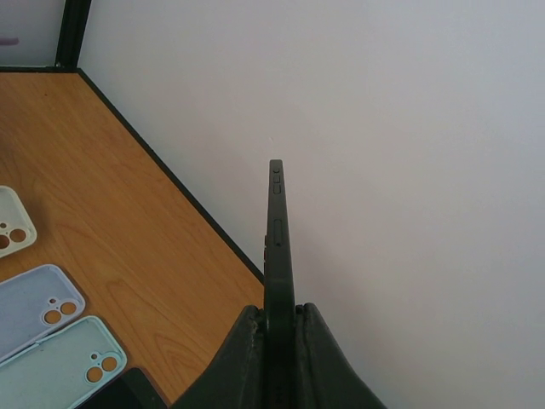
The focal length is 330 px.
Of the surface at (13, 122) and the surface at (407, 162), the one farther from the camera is the surface at (13, 122).
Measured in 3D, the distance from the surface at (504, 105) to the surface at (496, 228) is 14 cm.
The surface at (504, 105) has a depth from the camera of 35 cm.
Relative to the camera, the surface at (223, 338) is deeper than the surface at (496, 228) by 8 cm.
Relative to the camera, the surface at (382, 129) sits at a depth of 42 cm.
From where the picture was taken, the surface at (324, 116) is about 46 cm away.
